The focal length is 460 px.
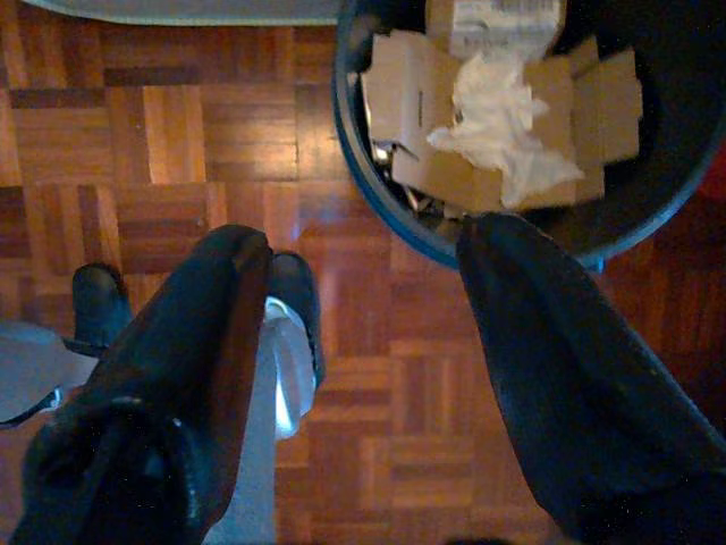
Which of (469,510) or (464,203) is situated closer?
(464,203)

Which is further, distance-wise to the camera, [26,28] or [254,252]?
[26,28]

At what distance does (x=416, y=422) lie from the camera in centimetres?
67.6

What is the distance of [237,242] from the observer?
0.283 feet

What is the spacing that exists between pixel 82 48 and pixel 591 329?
0.698 meters

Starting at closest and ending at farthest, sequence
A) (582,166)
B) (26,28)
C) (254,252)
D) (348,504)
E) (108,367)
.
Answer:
(108,367) < (254,252) < (582,166) < (26,28) < (348,504)

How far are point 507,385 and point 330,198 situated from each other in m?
0.553

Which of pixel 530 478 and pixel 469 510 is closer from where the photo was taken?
pixel 530 478

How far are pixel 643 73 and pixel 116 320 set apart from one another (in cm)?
65.9

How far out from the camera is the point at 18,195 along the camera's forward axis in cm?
60.2

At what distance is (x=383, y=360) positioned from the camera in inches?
25.88

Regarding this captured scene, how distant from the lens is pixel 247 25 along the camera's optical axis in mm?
568

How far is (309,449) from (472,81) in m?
0.543

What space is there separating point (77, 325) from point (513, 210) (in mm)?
566

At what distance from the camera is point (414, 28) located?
0.440 metres

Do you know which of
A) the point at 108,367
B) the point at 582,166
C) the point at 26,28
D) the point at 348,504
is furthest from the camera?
the point at 348,504

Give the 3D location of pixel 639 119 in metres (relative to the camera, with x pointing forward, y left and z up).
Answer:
(0.395, -0.245, 0.132)

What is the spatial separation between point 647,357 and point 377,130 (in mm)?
372

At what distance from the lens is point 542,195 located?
0.432 meters

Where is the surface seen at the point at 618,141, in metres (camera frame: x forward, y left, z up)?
(0.404, -0.232, 0.115)

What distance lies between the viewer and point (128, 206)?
0.610m

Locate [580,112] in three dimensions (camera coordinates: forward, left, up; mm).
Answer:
(442, -216, 154)

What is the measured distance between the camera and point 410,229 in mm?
347
